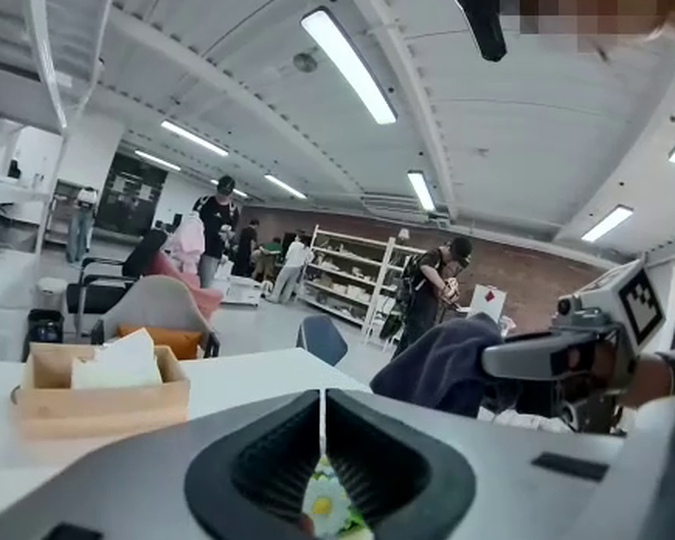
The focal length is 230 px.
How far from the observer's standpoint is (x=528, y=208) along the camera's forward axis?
3297mm

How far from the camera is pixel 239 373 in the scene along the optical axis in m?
0.513

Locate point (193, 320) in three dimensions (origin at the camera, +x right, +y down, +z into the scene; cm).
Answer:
(-70.2, 24.7, 100.7)

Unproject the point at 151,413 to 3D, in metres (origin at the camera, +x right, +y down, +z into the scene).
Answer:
(-0.252, 0.198, 0.233)

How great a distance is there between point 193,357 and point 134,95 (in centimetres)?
459.7

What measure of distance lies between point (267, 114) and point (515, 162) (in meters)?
3.269

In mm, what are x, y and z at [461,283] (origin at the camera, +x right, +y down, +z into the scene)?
(2407, 246, 4308)

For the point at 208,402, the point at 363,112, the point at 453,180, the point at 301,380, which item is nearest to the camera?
the point at 208,402

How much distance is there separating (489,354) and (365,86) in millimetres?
2190

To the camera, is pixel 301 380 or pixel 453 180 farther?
pixel 453 180

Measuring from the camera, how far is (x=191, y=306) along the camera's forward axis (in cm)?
102.5

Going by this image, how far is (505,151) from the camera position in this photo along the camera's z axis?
231.3 cm

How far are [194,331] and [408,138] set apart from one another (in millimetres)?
3148

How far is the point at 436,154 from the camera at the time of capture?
264.4 cm

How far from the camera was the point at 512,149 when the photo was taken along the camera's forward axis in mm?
2229

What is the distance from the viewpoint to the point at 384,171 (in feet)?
12.914

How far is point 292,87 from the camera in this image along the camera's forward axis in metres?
2.323

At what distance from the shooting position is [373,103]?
1850 millimetres

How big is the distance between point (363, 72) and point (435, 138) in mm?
1298

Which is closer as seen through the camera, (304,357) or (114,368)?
(114,368)

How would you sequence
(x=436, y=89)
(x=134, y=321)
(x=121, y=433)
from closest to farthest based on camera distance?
1. (x=121, y=433)
2. (x=134, y=321)
3. (x=436, y=89)

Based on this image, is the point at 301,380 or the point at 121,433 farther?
the point at 301,380

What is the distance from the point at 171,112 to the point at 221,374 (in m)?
4.843
